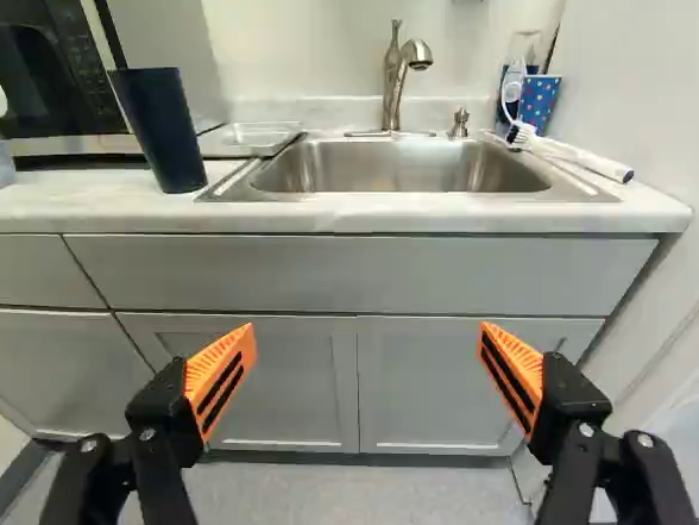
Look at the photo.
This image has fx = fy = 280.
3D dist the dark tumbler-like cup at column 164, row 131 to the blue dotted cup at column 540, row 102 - 80.5 cm
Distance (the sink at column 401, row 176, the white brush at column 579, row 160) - 41.6 cm
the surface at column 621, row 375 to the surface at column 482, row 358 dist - 53.3 cm
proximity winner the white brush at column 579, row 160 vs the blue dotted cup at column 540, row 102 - The white brush
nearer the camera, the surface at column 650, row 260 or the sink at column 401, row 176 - The surface at column 650, row 260
